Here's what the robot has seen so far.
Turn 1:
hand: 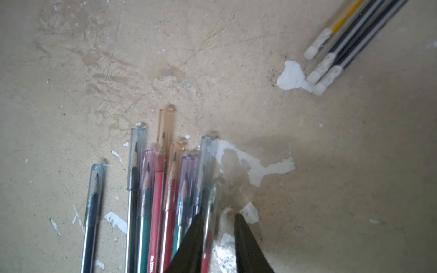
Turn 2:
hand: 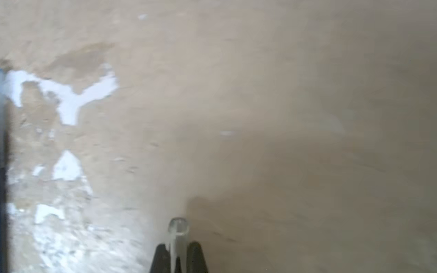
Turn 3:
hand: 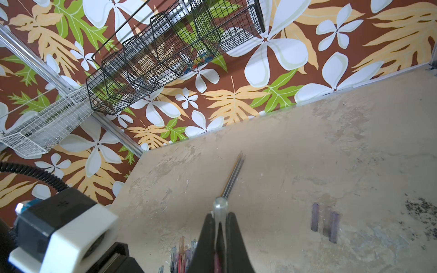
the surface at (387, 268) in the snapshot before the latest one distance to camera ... 4.3 inches
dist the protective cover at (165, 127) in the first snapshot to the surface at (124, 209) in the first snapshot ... 2.9 inches
